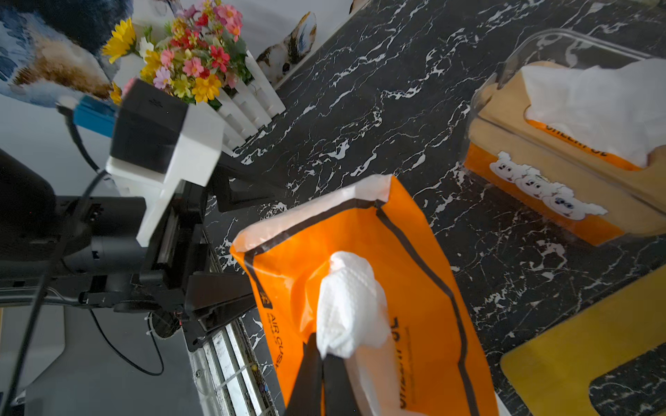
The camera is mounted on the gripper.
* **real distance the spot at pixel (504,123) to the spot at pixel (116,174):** 333 millimeters.
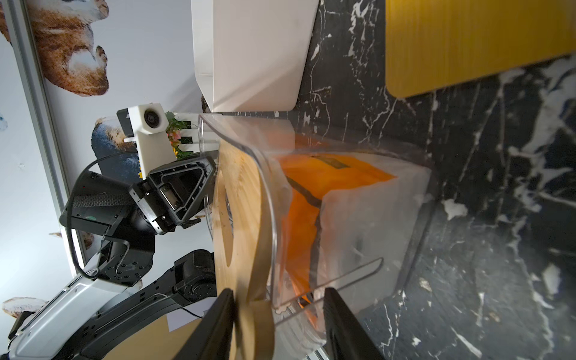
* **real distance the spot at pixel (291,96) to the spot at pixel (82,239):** 706 millimeters.
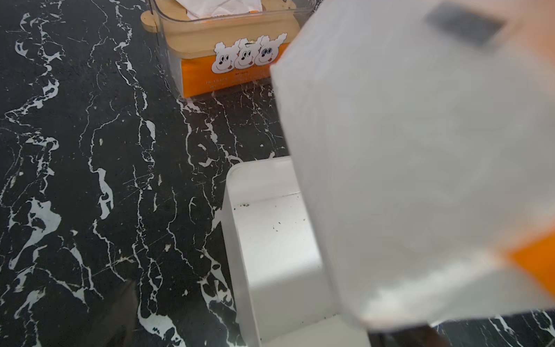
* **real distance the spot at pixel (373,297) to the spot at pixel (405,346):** 33 millimeters.
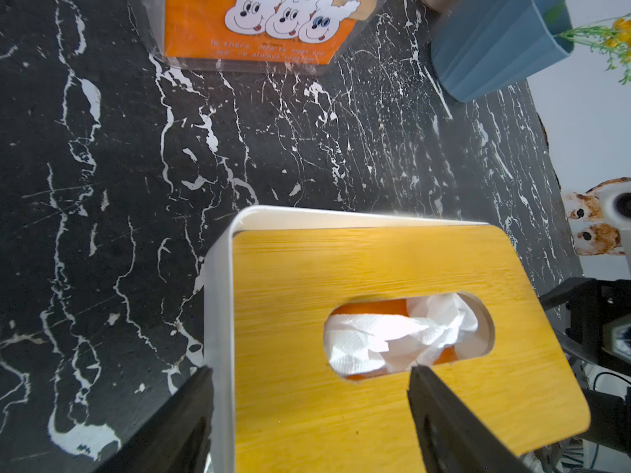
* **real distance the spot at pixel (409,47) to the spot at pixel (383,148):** 163 millimeters.
